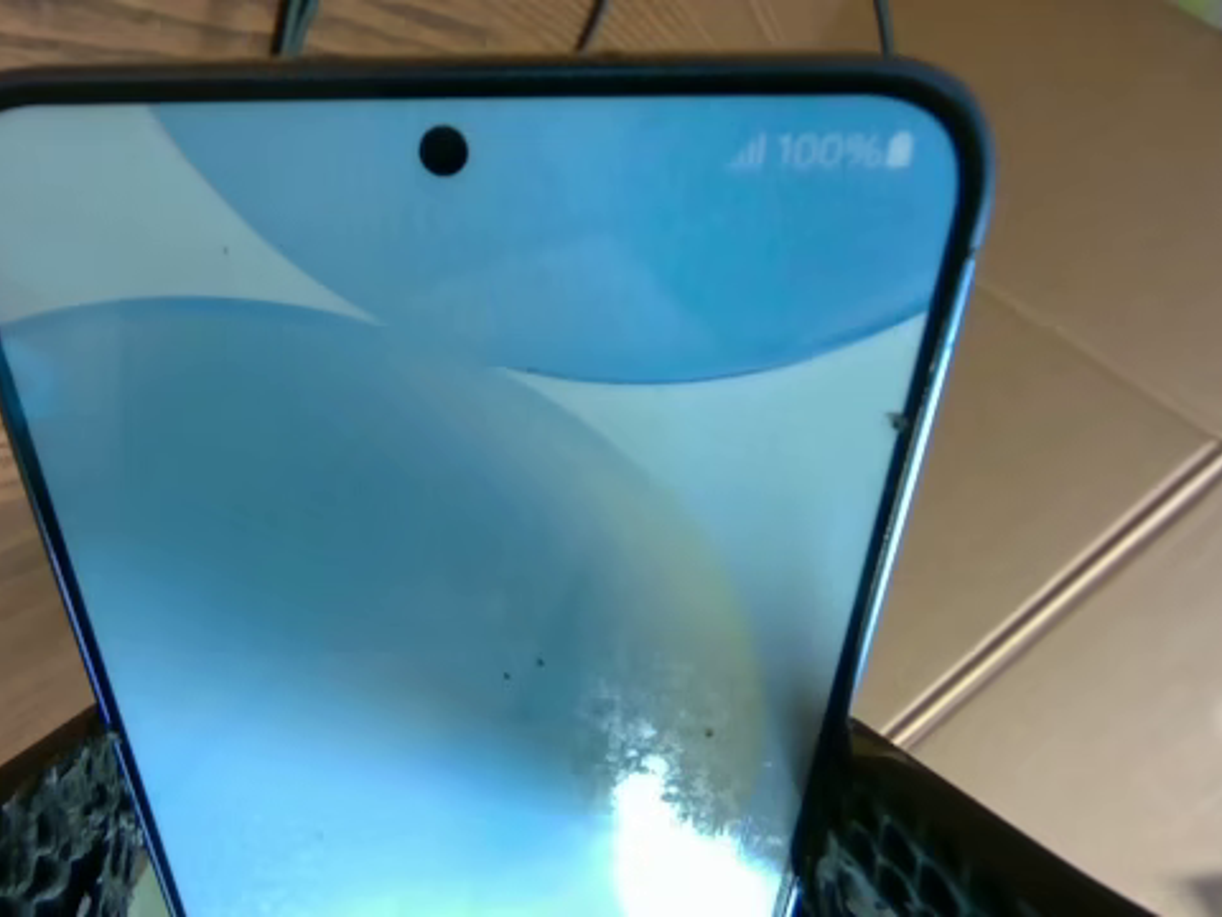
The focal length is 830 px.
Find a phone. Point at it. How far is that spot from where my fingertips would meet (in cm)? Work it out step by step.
Where the fingertips would meet: at (480, 752), depth ≈ 9.5 cm
Phone: at (467, 340), depth ≈ 6.4 cm
Forward = object depth - fingertip depth = 6.4 - 9.5 = -3.1 cm
Right of the fingertips ≈ -0.1 cm
Down from the fingertips ≈ -4.3 cm
Straight-line distance = sqrt(forward^2 + right^2 + down^2) = sqrt((-3.1)^2 + (-0.1)^2 + (-4.3)^2) = 5.3 cm
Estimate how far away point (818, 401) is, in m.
0.065
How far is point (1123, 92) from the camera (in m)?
0.600
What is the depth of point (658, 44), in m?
0.399
